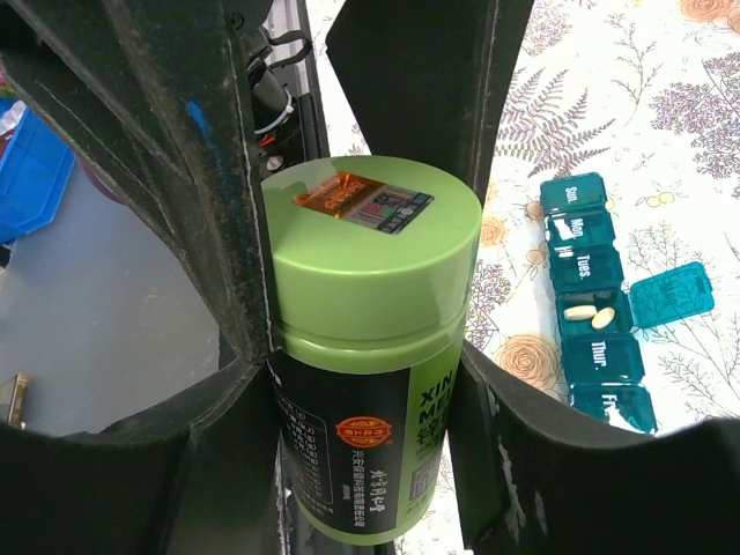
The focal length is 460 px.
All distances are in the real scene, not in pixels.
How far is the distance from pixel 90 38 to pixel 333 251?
4.9cm

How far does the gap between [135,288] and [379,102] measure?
455 mm

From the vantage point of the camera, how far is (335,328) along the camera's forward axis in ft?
0.271

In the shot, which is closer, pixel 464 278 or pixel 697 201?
pixel 464 278

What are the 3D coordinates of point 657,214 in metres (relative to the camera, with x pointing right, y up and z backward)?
(0.189, 0.045, -0.296)

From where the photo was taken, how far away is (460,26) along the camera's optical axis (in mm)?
93

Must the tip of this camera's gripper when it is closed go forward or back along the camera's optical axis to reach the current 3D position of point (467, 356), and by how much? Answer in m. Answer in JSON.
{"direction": "back", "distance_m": 0.031}

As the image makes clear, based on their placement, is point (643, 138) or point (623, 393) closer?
point (623, 393)

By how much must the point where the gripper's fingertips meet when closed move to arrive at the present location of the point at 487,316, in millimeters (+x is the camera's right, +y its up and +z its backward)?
(82, -4, -163)

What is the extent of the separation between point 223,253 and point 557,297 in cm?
24.6

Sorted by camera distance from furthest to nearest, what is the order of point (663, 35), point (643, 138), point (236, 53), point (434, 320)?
point (663, 35) > point (643, 138) > point (434, 320) > point (236, 53)

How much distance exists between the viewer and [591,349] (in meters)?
0.253

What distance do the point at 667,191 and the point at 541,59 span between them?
0.176 meters

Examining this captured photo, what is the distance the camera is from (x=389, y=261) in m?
0.076

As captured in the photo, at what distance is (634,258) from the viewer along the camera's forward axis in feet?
0.950

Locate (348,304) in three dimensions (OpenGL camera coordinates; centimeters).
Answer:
(-0.4, -0.4, -7.9)

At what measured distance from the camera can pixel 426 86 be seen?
0.105 m

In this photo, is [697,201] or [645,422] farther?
[697,201]

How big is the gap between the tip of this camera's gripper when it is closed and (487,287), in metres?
0.193

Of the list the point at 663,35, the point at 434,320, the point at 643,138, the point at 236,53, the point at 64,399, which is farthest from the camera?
the point at 64,399

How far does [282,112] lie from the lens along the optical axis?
1.620 ft

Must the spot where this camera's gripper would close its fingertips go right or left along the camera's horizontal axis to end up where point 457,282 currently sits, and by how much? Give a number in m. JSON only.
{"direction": "right", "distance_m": 0.018}

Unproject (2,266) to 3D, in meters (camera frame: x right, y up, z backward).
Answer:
(-0.524, 0.023, -0.640)

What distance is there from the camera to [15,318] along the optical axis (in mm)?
565

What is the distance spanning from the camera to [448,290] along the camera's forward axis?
8.4 cm

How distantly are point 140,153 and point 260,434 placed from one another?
6.8cm

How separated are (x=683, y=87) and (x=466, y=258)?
35.4 centimetres
